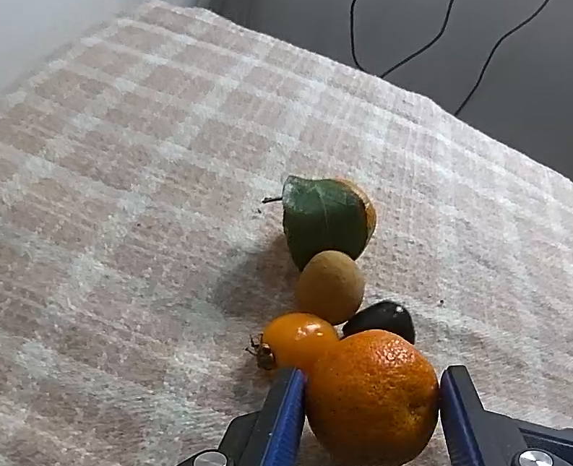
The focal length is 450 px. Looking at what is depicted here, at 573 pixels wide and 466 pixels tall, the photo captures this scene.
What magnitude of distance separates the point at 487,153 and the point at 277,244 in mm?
210

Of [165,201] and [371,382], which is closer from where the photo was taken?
[371,382]

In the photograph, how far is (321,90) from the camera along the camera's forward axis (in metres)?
0.290

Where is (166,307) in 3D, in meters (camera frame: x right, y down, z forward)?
(-0.043, 0.025, 0.152)

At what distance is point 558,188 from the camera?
31.7 centimetres

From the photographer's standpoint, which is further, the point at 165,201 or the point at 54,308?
the point at 165,201

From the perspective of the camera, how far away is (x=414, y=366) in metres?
0.111

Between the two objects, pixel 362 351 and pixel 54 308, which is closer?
pixel 362 351

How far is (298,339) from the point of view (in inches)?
5.42

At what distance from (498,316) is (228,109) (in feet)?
0.595

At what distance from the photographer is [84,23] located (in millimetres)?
283

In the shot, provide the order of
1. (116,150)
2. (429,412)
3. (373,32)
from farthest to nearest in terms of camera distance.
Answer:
(373,32) > (116,150) > (429,412)

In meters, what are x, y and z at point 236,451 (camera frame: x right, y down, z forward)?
(-0.012, 0.045, 0.085)

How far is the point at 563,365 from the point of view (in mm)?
186

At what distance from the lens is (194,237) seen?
0.176m

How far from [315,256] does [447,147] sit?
0.179m

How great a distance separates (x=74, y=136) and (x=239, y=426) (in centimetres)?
16.4

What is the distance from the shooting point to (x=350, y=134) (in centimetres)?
26.3

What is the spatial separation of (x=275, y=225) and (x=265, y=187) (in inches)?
0.93

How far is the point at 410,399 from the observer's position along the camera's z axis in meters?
0.105

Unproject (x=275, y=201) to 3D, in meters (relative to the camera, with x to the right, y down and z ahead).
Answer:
(-0.005, -0.014, 0.204)

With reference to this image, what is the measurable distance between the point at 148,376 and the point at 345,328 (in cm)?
7.2

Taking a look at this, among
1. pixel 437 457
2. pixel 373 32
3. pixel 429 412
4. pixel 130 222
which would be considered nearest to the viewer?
pixel 429 412
